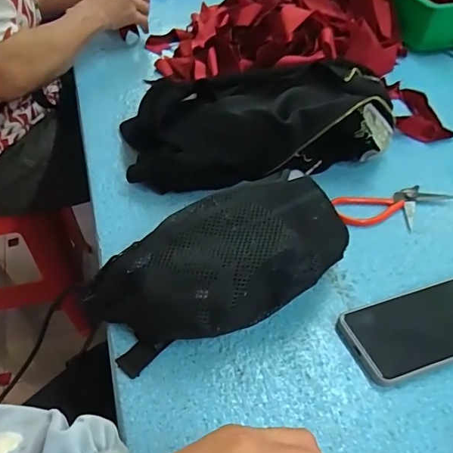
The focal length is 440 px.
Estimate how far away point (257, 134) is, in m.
0.518
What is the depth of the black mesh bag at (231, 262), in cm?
41.1
